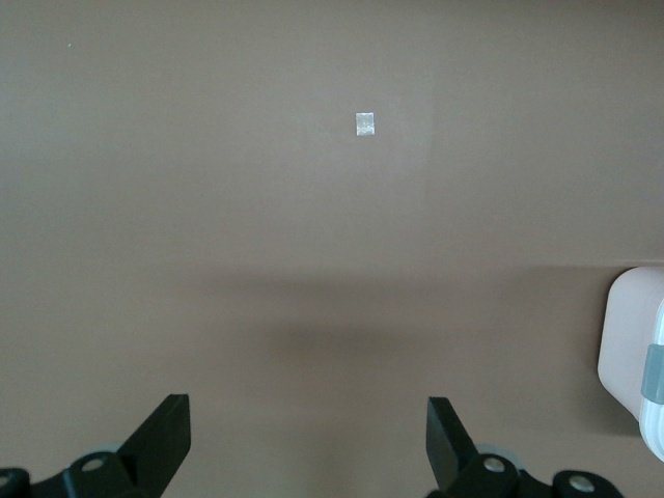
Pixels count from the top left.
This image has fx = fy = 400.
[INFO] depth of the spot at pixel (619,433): 0.623 m
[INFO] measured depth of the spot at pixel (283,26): 0.536 m
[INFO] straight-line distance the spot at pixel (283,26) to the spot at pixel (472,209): 0.361 m
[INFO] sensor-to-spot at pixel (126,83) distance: 0.554 m
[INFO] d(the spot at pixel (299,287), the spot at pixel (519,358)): 0.353 m
